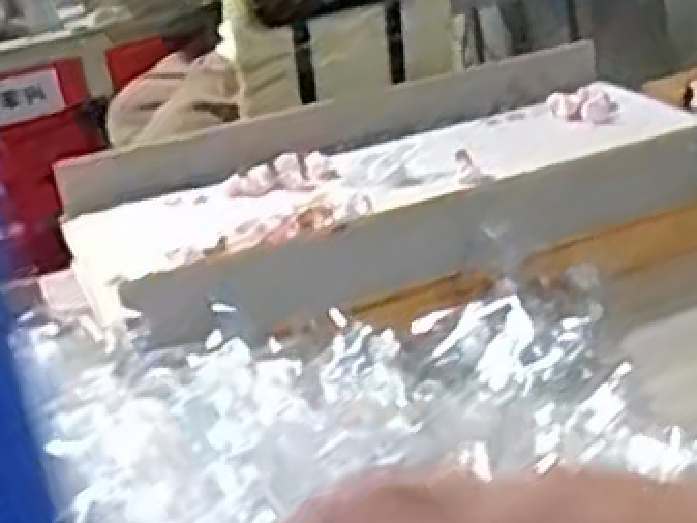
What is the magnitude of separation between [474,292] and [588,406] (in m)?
0.23

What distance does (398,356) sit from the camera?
81.1 cm

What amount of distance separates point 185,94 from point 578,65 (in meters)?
0.58

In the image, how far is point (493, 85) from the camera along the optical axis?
1242 mm

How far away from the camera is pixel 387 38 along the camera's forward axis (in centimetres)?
155.5

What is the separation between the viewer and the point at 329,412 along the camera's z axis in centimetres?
72.0

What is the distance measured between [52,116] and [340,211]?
96.3 cm

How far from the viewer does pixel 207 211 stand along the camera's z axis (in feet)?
3.66

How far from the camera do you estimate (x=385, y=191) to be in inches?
42.17

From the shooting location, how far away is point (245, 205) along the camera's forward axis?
3.647 feet

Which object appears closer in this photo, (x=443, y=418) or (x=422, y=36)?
(x=443, y=418)

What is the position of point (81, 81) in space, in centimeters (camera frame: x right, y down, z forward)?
(-38.1, -26.0, 183.1)

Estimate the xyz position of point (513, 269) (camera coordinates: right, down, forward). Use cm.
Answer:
(11.9, 0.6, 89.3)

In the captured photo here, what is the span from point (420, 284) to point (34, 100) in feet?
3.57

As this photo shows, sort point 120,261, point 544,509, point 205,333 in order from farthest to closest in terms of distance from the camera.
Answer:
point 120,261 > point 205,333 > point 544,509

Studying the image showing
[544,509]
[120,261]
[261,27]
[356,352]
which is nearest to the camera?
[544,509]

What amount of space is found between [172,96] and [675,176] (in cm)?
82.8

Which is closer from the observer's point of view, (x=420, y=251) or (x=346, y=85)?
(x=420, y=251)

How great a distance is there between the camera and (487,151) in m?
1.16

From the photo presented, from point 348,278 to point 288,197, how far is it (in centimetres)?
24.2

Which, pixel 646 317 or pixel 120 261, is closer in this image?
pixel 646 317

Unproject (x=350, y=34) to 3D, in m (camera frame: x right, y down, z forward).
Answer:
(0.002, -0.282, 1.536)

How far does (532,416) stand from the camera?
726mm
